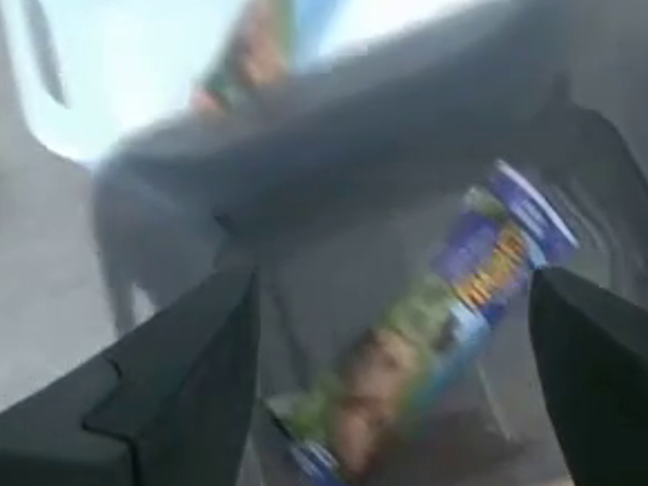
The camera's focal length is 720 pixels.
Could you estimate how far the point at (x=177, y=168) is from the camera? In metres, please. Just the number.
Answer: 0.235
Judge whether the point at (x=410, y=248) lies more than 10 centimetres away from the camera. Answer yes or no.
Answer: yes
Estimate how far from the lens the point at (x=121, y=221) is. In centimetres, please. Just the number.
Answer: 22.6
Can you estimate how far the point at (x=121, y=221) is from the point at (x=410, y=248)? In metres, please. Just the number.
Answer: 0.109
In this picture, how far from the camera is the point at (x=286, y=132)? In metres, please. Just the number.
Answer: 0.239
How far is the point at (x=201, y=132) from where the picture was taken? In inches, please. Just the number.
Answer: 9.0
